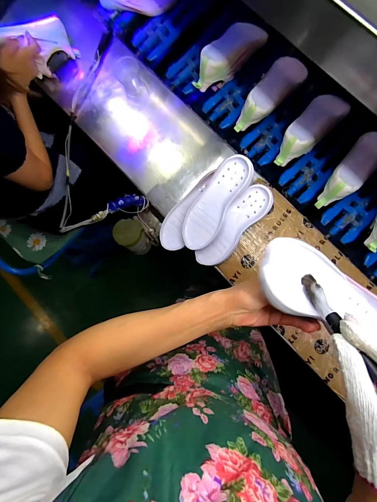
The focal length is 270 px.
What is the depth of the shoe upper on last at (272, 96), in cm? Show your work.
Endpoints: (234, 128), (302, 63)
Real size ≈ 22.6 cm
Size in the image = √((302 - 234)² + (128 - 63)²) = 94 px
Distance = focal length × real size / size in the image = 270 × 22.6 / 94 = 64.9 cm
